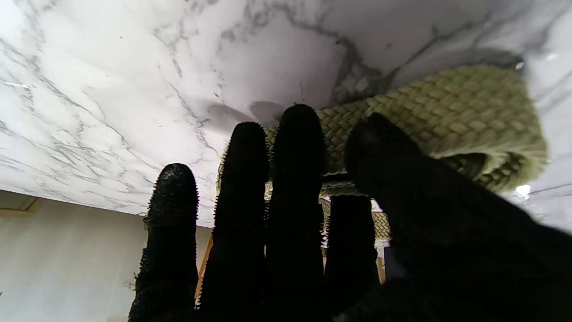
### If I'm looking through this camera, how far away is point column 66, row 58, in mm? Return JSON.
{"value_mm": 104}

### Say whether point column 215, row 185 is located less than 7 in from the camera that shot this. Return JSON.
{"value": false}

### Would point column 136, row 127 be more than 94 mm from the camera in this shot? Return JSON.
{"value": true}

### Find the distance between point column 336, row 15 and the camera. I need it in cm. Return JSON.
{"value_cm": 7.7}

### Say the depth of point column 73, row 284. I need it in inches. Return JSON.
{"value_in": 15.9}

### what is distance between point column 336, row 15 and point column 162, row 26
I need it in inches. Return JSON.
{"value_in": 2.4}

